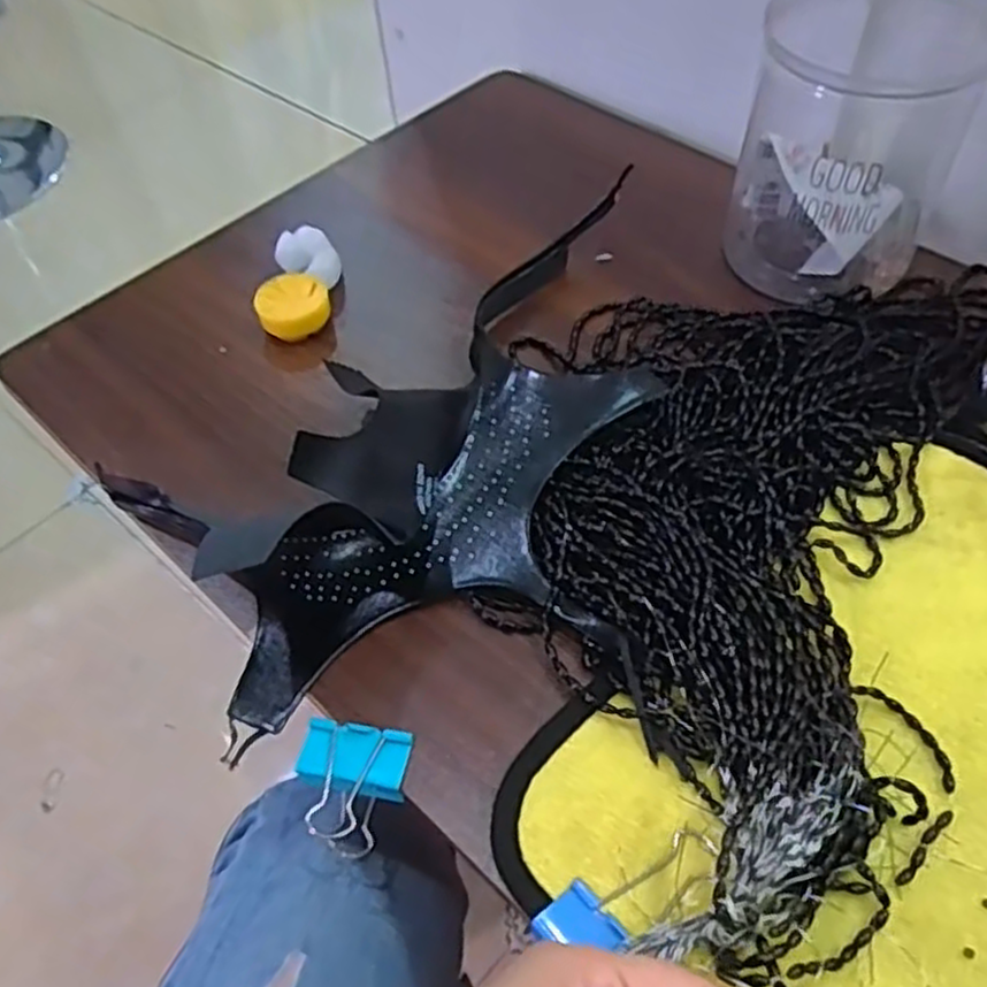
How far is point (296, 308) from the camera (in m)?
0.443
